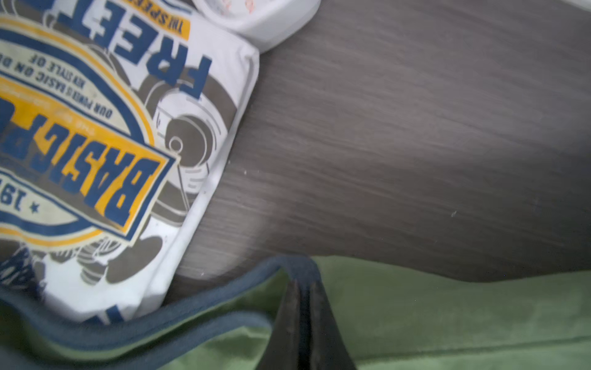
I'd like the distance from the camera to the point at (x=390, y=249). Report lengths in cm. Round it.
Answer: About 18 cm.
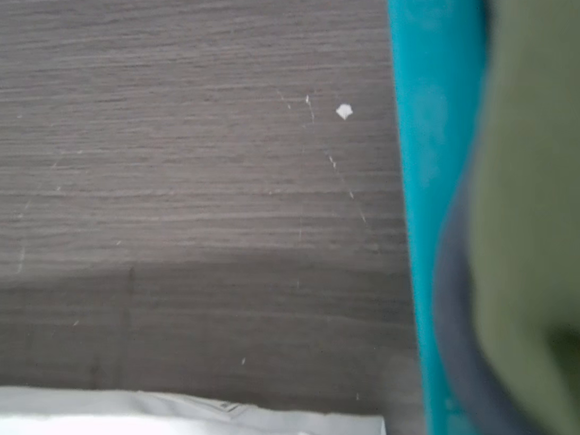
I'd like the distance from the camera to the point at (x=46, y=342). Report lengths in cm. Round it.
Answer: About 19 cm.
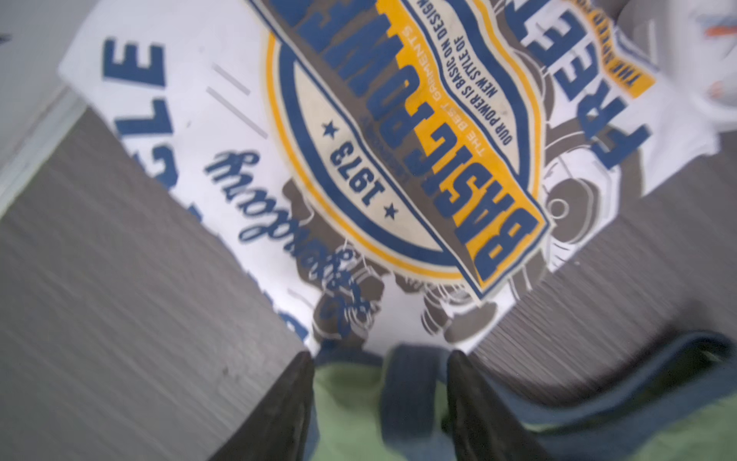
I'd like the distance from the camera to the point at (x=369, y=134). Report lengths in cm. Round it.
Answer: About 13 cm.
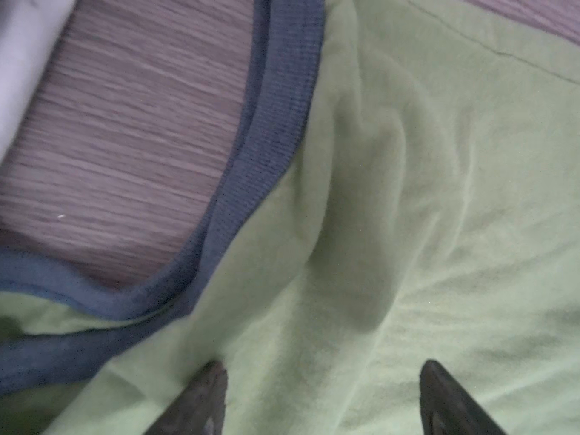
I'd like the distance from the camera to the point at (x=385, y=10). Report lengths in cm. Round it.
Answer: About 11 cm.
